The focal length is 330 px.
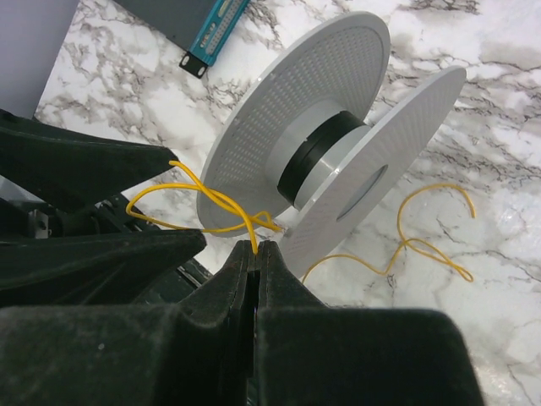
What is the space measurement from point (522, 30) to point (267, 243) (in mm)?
318

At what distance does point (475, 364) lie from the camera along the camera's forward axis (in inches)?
11.66

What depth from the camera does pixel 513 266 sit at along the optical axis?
0.287 meters

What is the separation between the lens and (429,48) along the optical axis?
319mm

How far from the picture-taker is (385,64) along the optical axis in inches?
10.54

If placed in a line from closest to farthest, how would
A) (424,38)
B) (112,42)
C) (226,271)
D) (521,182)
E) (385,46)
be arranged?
(226,271), (385,46), (521,182), (424,38), (112,42)

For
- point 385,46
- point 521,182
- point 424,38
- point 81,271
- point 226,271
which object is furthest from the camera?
point 424,38

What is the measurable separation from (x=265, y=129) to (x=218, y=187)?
47 mm

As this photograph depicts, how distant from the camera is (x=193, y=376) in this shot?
0.041 m

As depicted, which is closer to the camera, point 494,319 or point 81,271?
point 81,271

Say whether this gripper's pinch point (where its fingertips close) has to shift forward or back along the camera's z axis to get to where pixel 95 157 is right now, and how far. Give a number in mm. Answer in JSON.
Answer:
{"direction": "forward", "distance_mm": 30}

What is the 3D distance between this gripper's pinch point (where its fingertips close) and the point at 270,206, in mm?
141

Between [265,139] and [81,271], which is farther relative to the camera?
[265,139]

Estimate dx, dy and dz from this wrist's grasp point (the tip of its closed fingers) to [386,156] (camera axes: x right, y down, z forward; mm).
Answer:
(73, -48, 44)

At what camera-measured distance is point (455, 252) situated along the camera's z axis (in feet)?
1.003

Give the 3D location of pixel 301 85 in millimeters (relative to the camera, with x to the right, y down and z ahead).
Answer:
(17, -71, 197)

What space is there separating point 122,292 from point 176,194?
0.971ft

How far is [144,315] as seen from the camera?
3.4 cm

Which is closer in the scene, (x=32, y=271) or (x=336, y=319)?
(x=336, y=319)

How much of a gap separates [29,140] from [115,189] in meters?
0.052

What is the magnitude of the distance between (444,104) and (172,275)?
0.367 meters

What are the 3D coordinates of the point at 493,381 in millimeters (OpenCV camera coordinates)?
(195, 157, 290)

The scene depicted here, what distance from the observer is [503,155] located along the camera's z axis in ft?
0.959

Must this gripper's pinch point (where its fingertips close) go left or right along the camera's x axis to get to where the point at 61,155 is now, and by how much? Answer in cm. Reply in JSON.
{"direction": "left", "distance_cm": 10.4}

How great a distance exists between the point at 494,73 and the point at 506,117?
0.042 meters

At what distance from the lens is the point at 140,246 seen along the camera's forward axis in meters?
0.144

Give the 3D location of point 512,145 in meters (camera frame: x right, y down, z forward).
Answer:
(0.212, -0.053, 0.290)
